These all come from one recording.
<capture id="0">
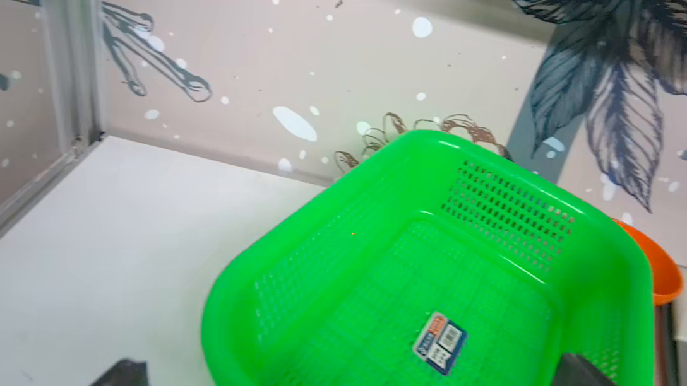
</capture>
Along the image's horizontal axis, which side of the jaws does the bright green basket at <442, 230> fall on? Right.
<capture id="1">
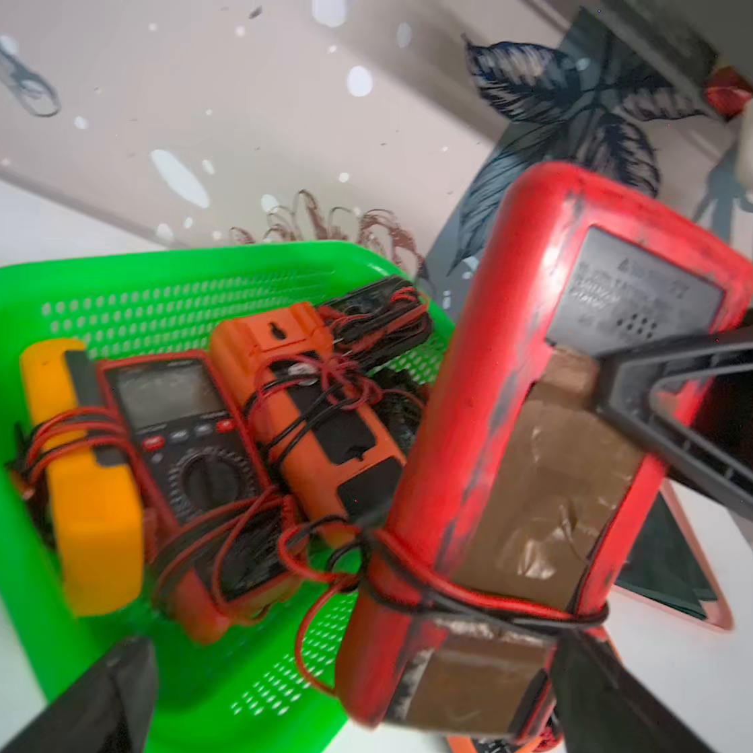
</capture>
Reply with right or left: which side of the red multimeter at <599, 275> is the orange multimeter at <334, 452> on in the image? Left.
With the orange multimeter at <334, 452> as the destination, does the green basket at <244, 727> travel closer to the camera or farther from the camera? Farther.
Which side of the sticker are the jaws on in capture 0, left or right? Left.
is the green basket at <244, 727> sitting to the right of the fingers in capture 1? No.
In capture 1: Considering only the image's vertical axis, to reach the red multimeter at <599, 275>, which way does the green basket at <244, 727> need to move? Up.
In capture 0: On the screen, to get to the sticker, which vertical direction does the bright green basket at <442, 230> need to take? Down.
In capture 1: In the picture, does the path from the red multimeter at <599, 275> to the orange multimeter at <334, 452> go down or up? Down.
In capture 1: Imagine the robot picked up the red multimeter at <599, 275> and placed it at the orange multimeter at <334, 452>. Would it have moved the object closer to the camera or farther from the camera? Farther.
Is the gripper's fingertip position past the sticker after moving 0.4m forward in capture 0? Yes.
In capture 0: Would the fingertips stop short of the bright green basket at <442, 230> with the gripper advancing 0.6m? No.
